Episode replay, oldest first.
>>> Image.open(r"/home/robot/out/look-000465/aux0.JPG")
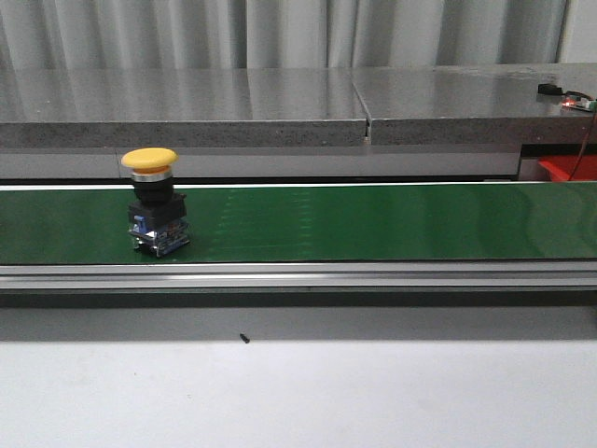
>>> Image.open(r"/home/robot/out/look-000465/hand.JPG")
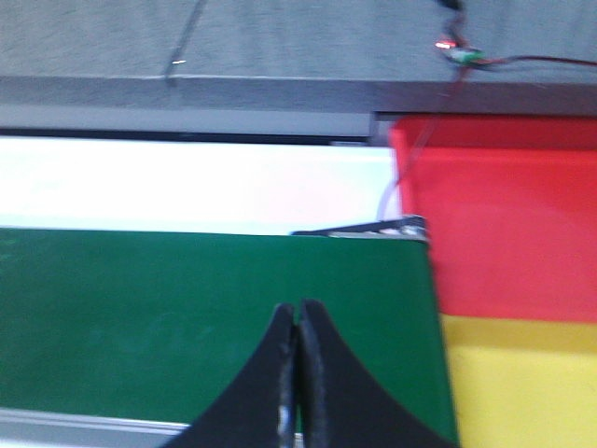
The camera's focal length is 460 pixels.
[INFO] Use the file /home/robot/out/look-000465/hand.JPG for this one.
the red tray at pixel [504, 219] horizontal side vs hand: right
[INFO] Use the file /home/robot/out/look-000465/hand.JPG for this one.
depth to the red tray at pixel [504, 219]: 0.466 metres
